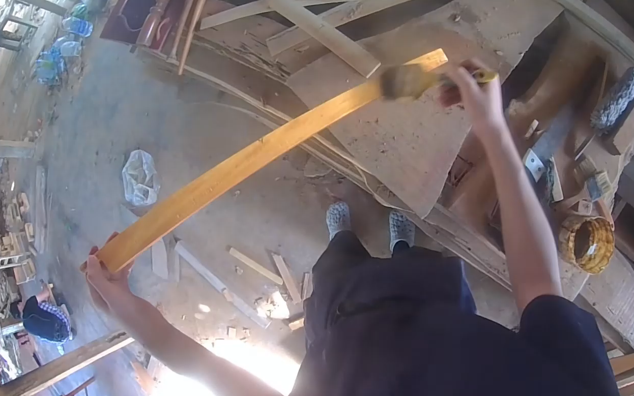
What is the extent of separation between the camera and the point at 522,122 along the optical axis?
57.8 centimetres

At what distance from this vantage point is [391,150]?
67.9 centimetres

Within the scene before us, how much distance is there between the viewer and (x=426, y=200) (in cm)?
66.1

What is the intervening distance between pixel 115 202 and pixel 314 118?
212.3cm

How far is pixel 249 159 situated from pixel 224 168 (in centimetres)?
3.7

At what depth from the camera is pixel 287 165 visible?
5.330ft

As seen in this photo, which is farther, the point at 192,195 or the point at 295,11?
the point at 295,11

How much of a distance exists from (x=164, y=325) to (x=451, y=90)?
1.807 feet

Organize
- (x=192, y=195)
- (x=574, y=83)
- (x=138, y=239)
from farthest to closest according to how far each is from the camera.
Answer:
(x=574, y=83), (x=192, y=195), (x=138, y=239)

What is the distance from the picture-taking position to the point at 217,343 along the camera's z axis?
1.754m

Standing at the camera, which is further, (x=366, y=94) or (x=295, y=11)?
(x=295, y=11)

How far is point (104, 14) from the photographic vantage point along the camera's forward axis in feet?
6.737

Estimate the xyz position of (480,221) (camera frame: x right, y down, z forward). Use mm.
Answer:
(351, 50, 609)

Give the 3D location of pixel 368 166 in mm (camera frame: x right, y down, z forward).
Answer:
(115, -71, 700)

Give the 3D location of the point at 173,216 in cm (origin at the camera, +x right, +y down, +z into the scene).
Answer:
(-18.8, 2.3, 37.9)

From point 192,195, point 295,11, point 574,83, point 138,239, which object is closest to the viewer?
point 138,239

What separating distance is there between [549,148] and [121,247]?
2.666ft

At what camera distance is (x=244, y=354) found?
1721mm

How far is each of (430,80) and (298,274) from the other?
131.0 cm

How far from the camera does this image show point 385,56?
0.670 meters

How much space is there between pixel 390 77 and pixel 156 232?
1.458 feet

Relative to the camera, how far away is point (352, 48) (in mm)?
692

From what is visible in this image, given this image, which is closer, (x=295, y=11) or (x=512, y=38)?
(x=512, y=38)
